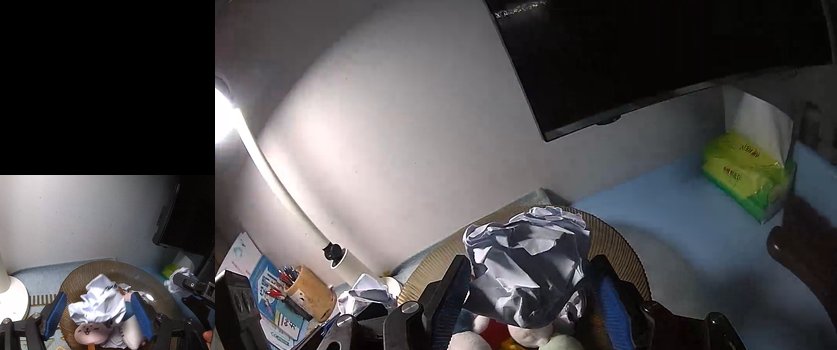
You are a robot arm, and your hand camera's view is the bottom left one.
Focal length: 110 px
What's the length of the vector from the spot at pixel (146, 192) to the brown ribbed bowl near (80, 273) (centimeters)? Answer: It comes to 29.2 cm.
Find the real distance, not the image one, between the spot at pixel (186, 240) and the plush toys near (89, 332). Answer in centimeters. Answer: Close to 38.7 cm.
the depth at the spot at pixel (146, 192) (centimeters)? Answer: Its depth is about 27.0 cm.
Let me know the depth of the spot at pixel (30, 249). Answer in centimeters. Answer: 22.5 cm.
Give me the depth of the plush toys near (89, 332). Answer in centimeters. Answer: I'd estimate 13.9 cm.
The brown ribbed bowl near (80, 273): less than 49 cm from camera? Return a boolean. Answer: true
